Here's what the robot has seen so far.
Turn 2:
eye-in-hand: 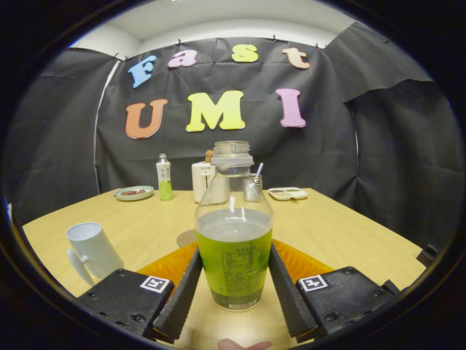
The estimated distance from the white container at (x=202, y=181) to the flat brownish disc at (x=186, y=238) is 10.8 in.
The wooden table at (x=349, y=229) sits 11.7 in from the camera.
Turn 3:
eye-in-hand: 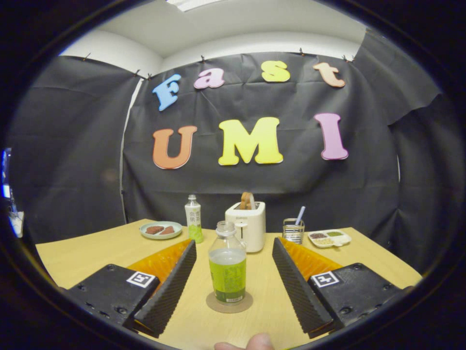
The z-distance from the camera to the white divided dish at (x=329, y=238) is 18.6 in.
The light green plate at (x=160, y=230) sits 25.4 in from the camera.
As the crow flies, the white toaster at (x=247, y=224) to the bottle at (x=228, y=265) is 10.4 in.
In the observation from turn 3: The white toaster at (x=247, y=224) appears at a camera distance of 18.3 in.
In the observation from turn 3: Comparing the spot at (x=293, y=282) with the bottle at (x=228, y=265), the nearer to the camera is the spot at (x=293, y=282).
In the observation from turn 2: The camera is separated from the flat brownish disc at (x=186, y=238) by 12.3 in.
